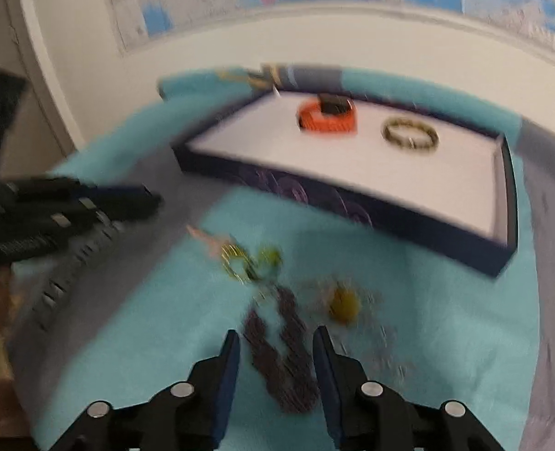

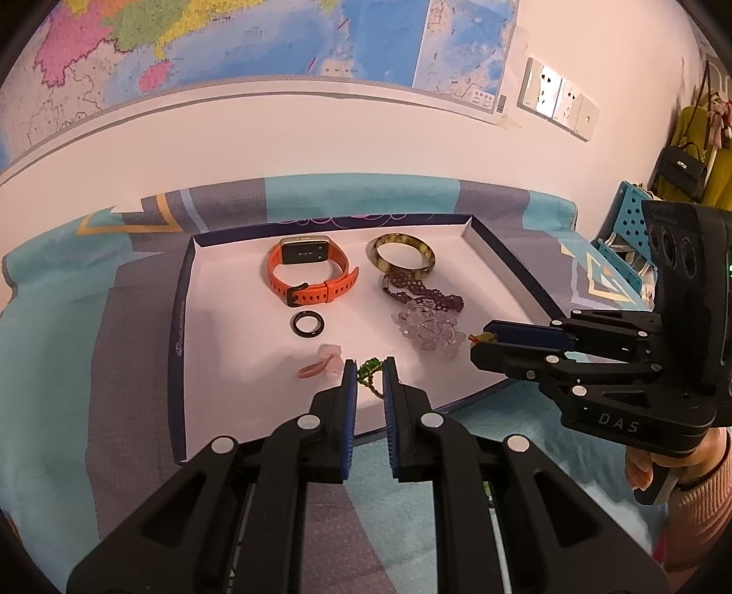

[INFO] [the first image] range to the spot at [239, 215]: 21.3 centimeters
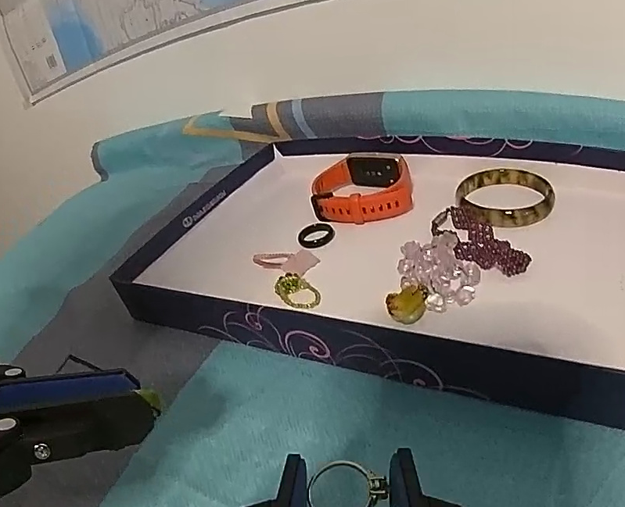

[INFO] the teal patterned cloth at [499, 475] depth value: 14.2 centimeters
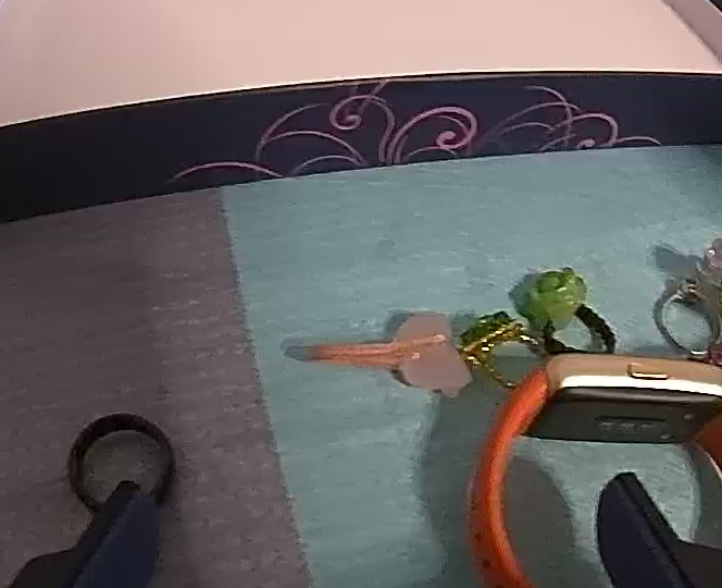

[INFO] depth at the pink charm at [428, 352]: 14.2 centimeters
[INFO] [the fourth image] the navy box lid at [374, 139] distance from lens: 17.7 centimeters
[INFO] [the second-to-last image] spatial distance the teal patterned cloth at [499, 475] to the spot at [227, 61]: 46.0 centimeters
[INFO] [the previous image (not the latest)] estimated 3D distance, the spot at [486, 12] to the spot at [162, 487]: 37.8 centimeters
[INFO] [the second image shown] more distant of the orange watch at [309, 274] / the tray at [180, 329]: the orange watch
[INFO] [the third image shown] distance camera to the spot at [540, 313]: 19.8 centimeters
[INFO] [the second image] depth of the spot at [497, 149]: 34.7 centimeters
